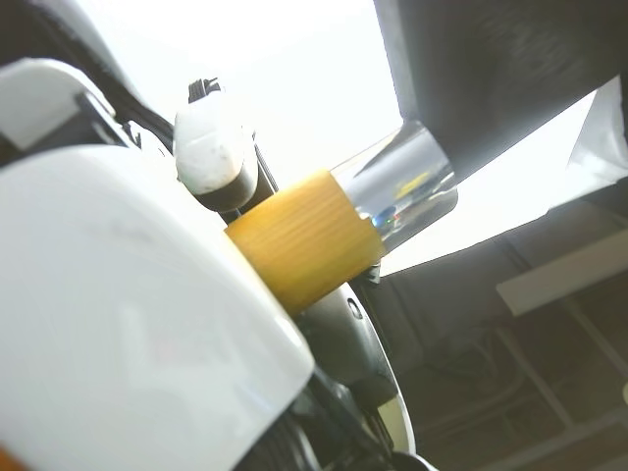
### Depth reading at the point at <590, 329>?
1.80 metres

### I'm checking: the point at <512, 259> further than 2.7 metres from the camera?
No

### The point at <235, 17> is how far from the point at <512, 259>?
2.07 metres

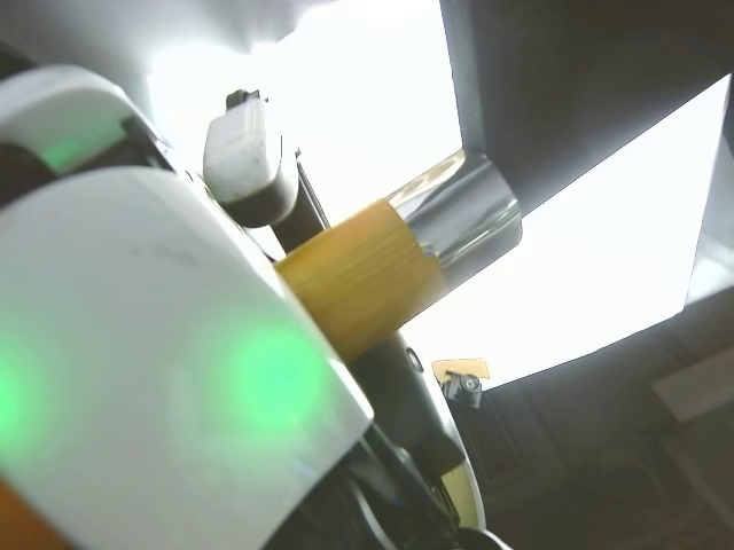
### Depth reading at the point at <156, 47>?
0.29 metres

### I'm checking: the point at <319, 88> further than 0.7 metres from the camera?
No

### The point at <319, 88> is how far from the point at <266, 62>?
0.05 metres

